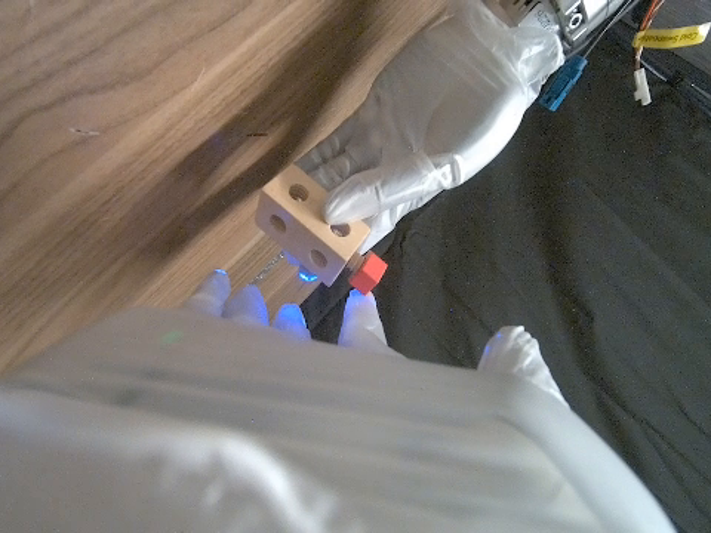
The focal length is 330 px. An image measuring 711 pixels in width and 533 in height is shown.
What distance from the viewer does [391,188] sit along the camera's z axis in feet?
0.66

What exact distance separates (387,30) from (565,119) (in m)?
0.74

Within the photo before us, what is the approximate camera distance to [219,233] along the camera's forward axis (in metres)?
0.28

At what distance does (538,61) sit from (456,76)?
48 mm

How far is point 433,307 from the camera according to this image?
69.9cm

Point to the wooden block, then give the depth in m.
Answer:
(307, 219), 0.189 m

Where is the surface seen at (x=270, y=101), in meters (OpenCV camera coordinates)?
(-0.061, -0.108, 0.232)

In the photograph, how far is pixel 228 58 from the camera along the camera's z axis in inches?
7.31

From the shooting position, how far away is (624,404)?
2.218ft

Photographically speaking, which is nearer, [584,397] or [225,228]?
[225,228]

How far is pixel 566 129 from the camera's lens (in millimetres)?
833

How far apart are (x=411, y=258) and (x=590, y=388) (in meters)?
0.42

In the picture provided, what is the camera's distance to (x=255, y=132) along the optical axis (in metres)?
0.24

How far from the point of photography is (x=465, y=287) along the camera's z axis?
71.6 cm

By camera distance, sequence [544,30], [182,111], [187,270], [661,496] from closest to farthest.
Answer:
[182,111] < [544,30] < [187,270] < [661,496]

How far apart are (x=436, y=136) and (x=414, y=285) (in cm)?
52.0

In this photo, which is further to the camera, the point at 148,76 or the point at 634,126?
the point at 634,126

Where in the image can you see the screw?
(362, 274)

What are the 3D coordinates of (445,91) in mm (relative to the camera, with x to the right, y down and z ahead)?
(54, -99, 210)
